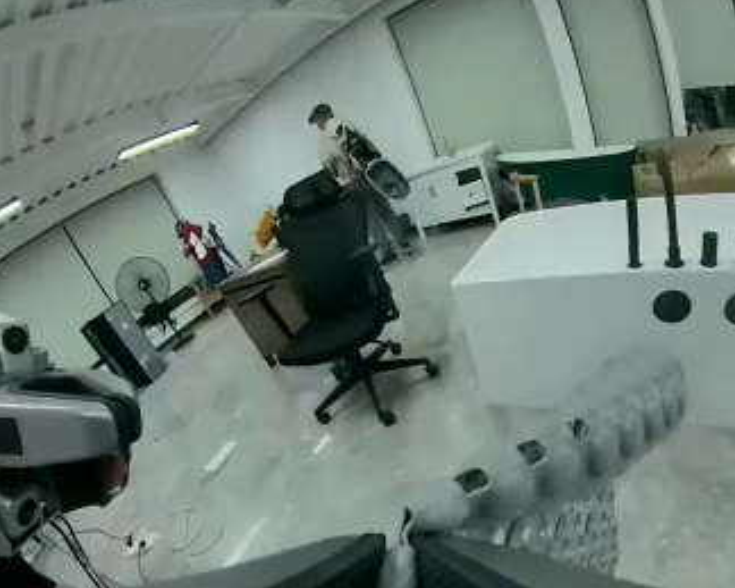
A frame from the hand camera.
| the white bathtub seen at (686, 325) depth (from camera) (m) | 0.73 |
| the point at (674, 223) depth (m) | 0.68 |
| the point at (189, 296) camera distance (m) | 5.23 |
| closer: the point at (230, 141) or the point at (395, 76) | point at (395, 76) |
